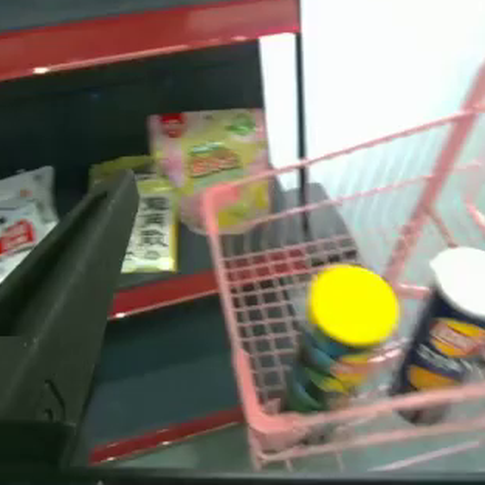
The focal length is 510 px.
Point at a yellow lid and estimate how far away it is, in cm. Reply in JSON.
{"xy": [352, 306], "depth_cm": 38.7}
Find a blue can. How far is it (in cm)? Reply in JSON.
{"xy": [473, 299], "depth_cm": 40.0}
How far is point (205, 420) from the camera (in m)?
1.02
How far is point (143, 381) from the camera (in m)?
1.05
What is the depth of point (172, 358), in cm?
107.8
